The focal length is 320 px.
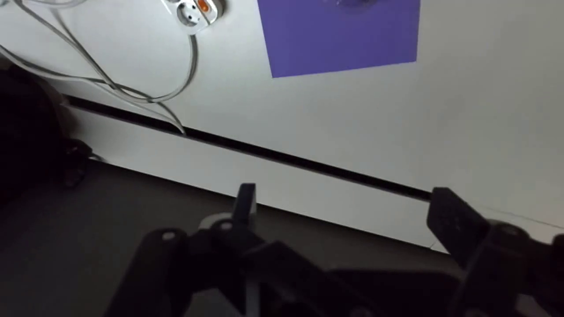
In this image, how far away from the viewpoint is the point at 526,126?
0.61 m

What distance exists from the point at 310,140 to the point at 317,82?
134 mm

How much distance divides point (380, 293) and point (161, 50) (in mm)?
639

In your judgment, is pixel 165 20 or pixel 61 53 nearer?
pixel 165 20

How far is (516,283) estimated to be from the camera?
8.5 centimetres

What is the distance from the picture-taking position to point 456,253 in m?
0.14

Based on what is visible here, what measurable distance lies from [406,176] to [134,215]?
2.041 feet

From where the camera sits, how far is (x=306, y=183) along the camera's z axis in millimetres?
770

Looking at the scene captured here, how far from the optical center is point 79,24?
607 mm

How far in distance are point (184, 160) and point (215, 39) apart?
309mm

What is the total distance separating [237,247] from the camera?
103 millimetres

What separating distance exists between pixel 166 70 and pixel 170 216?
1.101 ft

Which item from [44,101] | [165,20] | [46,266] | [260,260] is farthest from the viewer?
[44,101]

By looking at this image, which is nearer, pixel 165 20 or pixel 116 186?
pixel 165 20

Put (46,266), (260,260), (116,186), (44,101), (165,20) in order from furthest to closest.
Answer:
(116,186) → (44,101) → (46,266) → (165,20) → (260,260)

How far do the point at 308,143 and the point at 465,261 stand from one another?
1.880 ft

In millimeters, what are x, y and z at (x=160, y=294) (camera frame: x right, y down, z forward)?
(-32, 35, 83)

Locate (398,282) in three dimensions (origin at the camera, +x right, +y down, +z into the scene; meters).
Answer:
(0.032, 0.035, 0.091)

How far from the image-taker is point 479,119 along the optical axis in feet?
2.03

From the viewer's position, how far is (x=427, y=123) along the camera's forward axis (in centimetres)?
63.7

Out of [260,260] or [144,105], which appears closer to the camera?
[260,260]

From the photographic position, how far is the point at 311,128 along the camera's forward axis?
0.68 m

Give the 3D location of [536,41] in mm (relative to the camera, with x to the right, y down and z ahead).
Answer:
(411, -194, 526)
